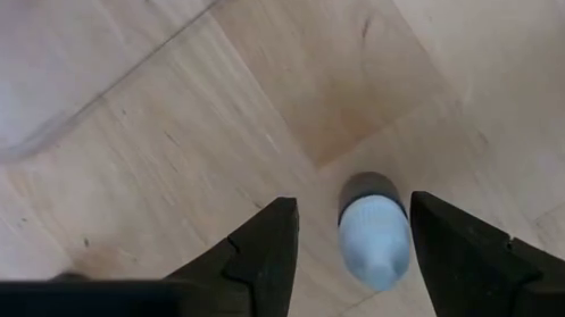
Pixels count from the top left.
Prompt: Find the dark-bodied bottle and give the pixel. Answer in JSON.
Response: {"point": [373, 235]}

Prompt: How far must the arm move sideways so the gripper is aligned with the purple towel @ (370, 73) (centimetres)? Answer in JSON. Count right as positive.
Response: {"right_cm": null}

